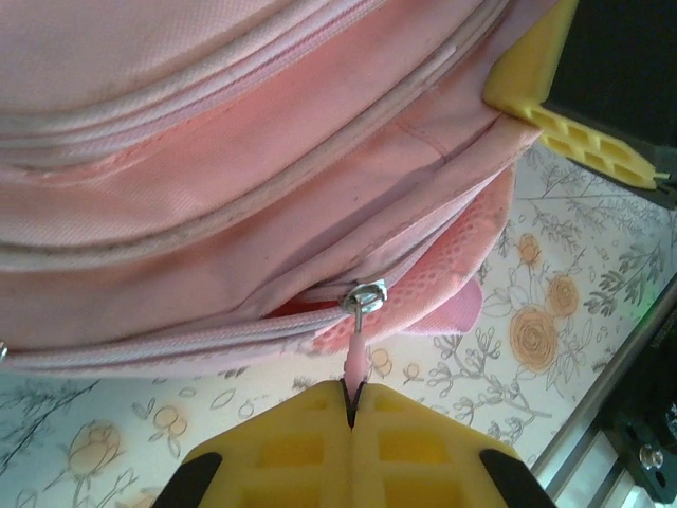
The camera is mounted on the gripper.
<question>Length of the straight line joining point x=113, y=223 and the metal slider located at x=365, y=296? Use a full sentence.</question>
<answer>The straight-line distance between point x=113, y=223 and the metal slider located at x=365, y=296 is 2.6 inches.</answer>
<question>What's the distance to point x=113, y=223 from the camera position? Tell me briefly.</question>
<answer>The camera depth at point x=113, y=223 is 3.9 inches.</answer>
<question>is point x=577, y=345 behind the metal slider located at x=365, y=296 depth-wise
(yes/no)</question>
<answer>yes</answer>
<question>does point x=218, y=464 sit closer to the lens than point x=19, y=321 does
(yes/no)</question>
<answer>yes</answer>
